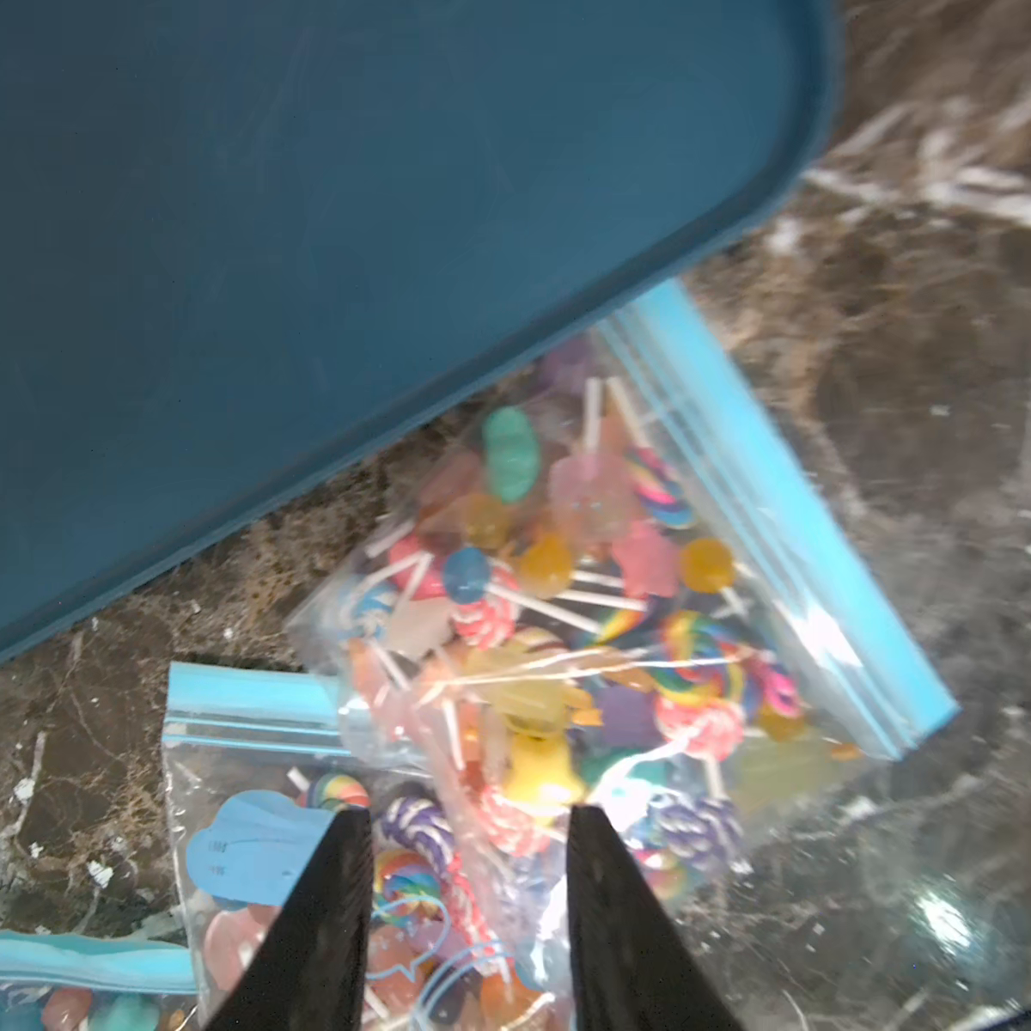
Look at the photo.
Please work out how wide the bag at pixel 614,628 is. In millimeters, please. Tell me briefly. Around 138 mm, I'd say.
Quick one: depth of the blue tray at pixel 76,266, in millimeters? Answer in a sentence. I'd estimate 166 mm.
